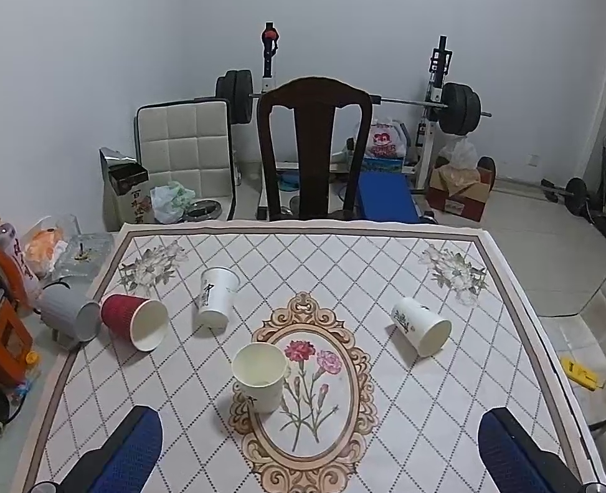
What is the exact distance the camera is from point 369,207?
6.128 ft

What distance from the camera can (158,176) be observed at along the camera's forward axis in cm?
153.7

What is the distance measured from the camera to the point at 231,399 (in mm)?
521

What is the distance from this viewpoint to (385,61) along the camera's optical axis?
2162mm

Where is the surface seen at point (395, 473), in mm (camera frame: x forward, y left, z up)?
(427, -120, -294)

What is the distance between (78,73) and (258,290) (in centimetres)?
93.7

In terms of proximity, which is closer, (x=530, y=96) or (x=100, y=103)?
(x=100, y=103)

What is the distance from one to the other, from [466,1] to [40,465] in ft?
9.083

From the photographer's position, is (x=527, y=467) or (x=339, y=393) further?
(x=339, y=393)

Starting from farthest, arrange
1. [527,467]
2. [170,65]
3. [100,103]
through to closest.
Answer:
1. [170,65]
2. [100,103]
3. [527,467]

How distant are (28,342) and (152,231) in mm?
390

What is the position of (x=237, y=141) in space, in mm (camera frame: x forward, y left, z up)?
(2472, 434, 707)

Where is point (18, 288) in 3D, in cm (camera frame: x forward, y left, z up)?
(61.7, 57.7, -6.1)

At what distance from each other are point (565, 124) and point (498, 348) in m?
2.690

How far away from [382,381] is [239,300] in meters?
0.293

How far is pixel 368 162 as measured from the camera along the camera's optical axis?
2.205m

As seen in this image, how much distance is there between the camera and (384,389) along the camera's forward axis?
536mm

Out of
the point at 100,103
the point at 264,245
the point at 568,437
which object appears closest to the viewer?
the point at 568,437

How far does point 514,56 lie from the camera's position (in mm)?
2086

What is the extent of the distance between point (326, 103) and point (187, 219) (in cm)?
67.2

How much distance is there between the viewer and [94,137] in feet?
3.731

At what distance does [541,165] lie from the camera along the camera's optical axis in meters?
2.585

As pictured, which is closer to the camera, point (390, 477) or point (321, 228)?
point (390, 477)
